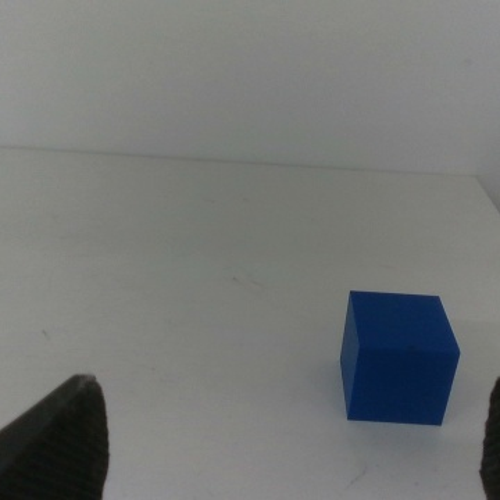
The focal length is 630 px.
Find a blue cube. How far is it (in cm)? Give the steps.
Location: (400, 353)
Endpoints: (396, 421), (403, 294)
Apparent size = √((403 − 396)² + (421 − 294)²) = 127 px
True size ≈ 6.9 cm
Depth = focal length × true size ÷ apparent size = 630 × 6.9 ÷ 127 = 34.2 cm
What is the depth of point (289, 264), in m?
0.48
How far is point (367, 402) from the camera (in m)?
0.33
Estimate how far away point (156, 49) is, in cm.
60.1
